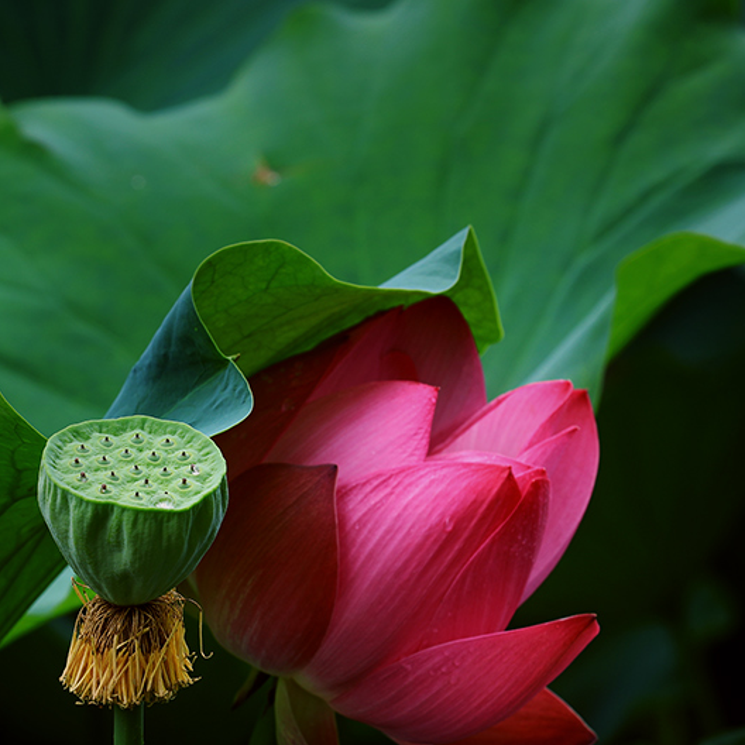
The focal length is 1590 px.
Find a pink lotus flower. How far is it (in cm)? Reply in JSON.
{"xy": [402, 553], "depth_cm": 65.0}
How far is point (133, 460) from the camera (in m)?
0.574
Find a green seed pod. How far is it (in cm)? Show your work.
Location: (133, 503)
Edges: (65, 429), (194, 570)
Size in the image = sqrt((194 - 65)^2 + (570 - 429)^2) = 191 px
Physical size ≈ 6.7 cm
Distance = focal length * physical size / size in the image = 1590 * 6.7 / 191 = 55.8 cm
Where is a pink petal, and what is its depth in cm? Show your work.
Location: (463, 682)
Edges: (342, 713), (594, 635)
Size in the image = sqrt((594 - 342)^2 + (713 - 635)^2) = 264 px
Physical size ≈ 10.8 cm
Distance = focal length * physical size / size in the image = 1590 * 10.8 / 264 = 65.0 cm
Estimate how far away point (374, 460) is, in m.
0.677
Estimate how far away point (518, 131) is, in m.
1.092
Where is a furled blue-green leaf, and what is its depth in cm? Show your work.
Location: (278, 323)
Edges: (112, 404), (479, 260)
Size in the image = sqrt((479 - 112)^2 + (404 - 260)^2) = 394 px
Physical size ≈ 17.4 cm
Distance = focal length * physical size / size in the image = 1590 * 17.4 / 394 = 70.2 cm
